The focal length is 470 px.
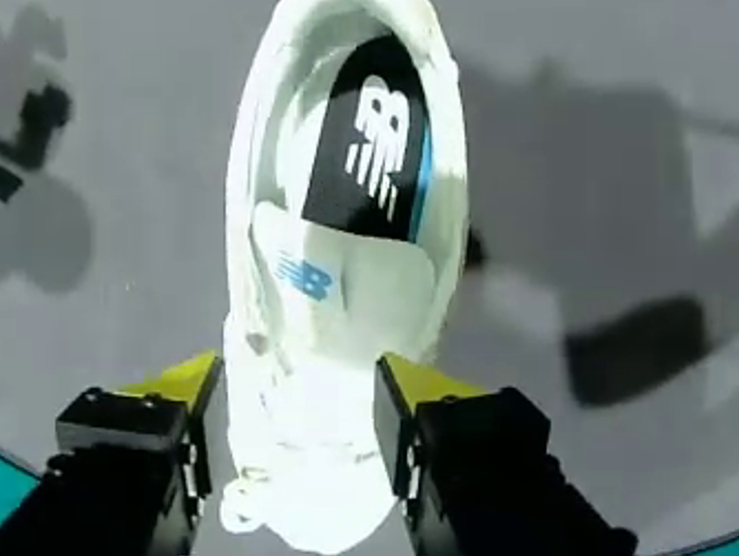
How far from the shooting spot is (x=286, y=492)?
0.634 feet

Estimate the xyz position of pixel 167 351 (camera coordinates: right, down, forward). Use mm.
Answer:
(-120, 48, 262)

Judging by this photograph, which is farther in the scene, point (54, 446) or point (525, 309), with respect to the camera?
point (54, 446)

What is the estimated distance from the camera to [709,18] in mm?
211

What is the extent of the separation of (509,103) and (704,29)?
0.158m

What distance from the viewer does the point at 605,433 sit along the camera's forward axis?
26.8cm

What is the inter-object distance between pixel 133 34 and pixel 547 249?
270 millimetres

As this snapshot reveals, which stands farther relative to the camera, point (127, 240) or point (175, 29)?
point (127, 240)

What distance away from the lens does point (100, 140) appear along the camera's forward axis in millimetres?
237

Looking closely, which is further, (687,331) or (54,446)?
(54,446)

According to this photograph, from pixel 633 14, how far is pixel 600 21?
26 millimetres

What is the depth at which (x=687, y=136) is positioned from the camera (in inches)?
9.01

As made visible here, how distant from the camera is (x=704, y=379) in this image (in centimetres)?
26.1

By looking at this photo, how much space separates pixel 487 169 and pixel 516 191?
2.0cm

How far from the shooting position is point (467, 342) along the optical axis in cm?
25.6

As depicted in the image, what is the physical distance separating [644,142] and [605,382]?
143 mm

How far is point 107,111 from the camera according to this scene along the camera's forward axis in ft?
0.766

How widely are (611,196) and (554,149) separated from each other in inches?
1.76

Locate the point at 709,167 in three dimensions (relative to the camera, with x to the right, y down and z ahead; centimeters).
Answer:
(21.6, -5.6, 23.2)

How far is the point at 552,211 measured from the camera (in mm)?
240

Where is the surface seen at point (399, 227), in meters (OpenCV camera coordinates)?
(0.013, -0.022, 0.199)
